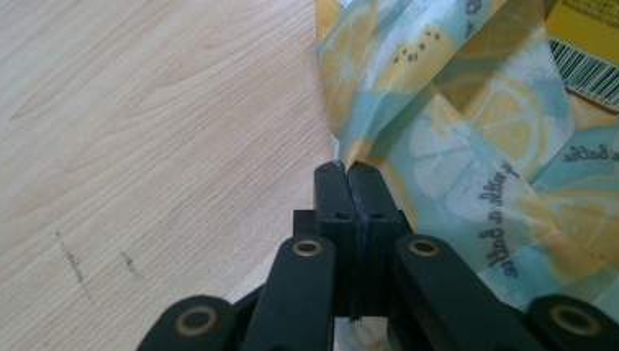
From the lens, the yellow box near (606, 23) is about 115 millimetres away.
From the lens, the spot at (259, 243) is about 144 millimetres away.
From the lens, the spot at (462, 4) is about 116 millimetres away.
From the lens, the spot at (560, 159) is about 132 millimetres away.
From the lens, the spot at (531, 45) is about 132 millimetres away.
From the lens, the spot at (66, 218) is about 165 millimetres away.
